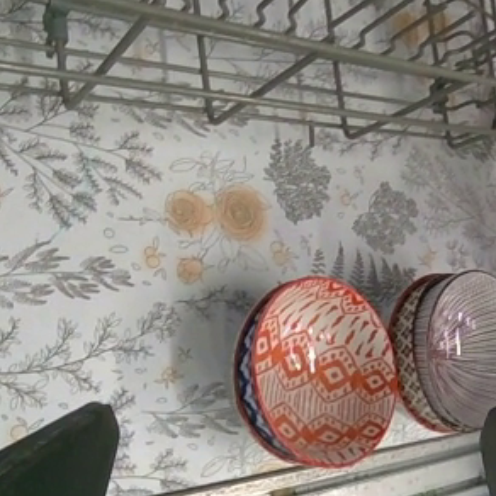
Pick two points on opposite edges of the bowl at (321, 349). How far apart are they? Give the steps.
Real size ≈ 11.7 cm
Opposite edges: (324, 277), (324, 466)
Size in pixels = 466 - 277 = 189 px
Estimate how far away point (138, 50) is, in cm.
42.4
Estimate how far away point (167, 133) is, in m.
0.432
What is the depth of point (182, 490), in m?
0.426
